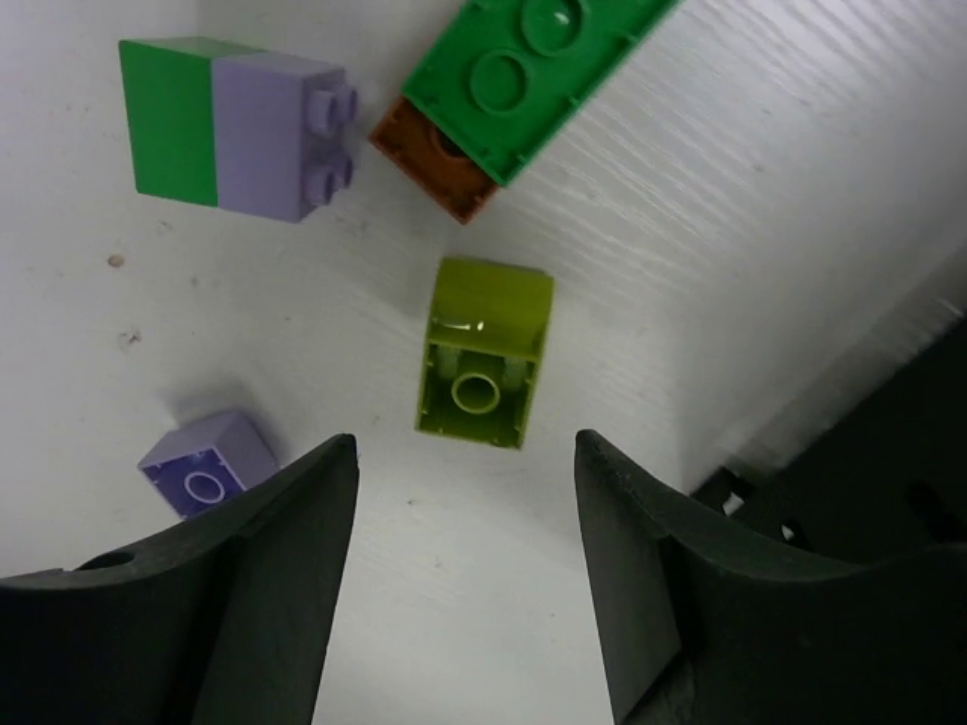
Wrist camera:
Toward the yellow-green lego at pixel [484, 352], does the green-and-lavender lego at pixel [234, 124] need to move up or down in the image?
down
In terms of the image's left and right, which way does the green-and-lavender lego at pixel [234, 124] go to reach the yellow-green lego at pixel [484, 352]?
right
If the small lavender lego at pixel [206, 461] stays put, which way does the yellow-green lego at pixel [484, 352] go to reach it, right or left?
left
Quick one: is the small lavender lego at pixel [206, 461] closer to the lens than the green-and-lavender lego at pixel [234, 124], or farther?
farther
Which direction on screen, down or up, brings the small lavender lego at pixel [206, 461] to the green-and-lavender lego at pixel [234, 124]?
up
